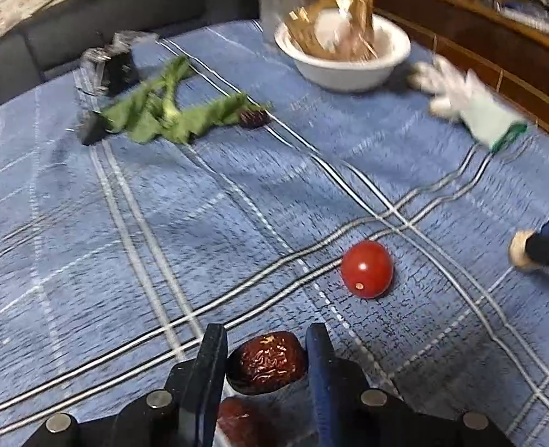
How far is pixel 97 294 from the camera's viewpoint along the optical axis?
18.7 centimetres

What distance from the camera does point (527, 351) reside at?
0.150 meters

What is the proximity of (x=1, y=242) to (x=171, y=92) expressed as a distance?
9.62 inches

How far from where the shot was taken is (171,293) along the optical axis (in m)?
0.189

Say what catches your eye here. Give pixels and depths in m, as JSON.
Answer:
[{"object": "red cherry tomato", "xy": [366, 270], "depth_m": 0.172}, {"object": "blue plaid cloth", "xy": [157, 215], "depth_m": 0.228}, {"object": "white bowl", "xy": [345, 65], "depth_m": 0.301}, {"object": "wrinkled red date", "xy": [266, 364], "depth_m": 0.103}]

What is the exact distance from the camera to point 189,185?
246 millimetres

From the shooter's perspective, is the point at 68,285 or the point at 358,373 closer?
the point at 358,373

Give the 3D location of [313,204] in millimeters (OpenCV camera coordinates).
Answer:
(26, -13, 229)

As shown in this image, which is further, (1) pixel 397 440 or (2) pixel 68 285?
(2) pixel 68 285

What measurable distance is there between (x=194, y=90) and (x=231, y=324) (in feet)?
0.970

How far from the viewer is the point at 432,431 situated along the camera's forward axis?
6.1 cm

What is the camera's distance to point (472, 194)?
24.0cm

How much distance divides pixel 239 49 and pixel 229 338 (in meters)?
0.419

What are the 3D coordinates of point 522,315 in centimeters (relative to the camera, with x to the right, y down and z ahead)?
(15.7, 5.5, 16.7)

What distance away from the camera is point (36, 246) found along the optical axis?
0.714 feet

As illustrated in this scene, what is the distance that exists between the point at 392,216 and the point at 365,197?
0.024 m

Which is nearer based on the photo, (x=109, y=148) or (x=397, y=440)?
(x=397, y=440)

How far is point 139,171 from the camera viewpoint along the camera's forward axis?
10.34 inches
